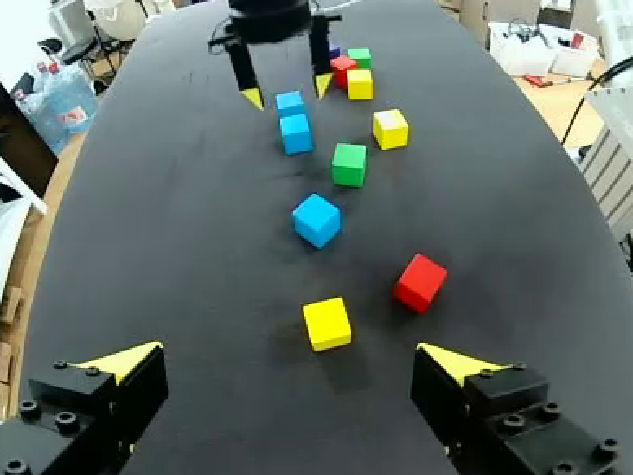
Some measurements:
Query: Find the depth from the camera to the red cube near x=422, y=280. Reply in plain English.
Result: It's 0.248 meters away.
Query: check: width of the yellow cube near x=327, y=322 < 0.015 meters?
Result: No
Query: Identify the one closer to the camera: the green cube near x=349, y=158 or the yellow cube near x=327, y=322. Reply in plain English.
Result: I'd say the yellow cube.
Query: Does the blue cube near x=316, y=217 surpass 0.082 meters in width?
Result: No
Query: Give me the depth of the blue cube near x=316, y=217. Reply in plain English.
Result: Somewhere near 0.294 meters.
